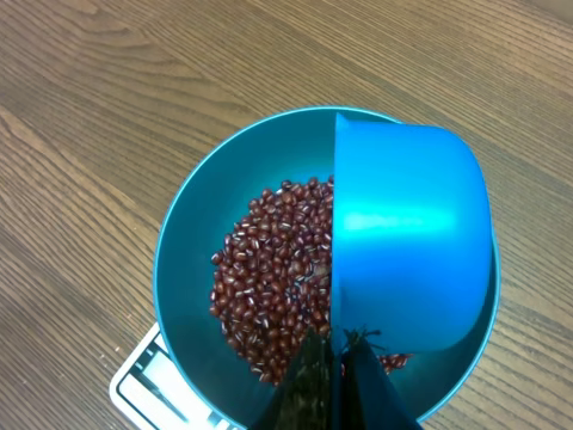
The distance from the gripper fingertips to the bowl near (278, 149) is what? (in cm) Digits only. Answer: 15.7
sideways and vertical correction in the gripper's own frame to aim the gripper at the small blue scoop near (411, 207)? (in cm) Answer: right: 1.8, up: 2.8
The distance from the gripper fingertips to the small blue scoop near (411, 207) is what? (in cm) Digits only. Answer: 4.2
